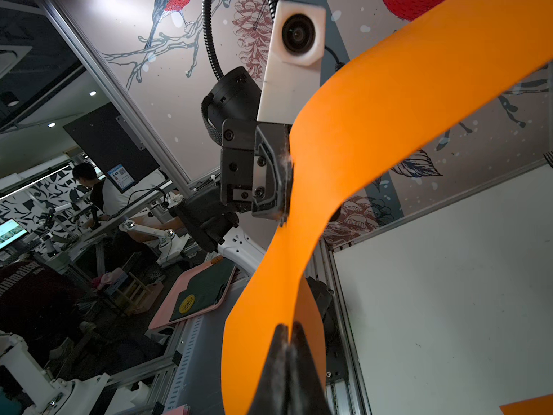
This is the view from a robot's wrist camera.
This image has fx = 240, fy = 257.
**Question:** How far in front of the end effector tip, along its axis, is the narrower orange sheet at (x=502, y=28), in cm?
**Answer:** About 1.0 cm.

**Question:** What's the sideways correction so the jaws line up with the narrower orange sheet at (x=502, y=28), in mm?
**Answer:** Right by 54 mm.

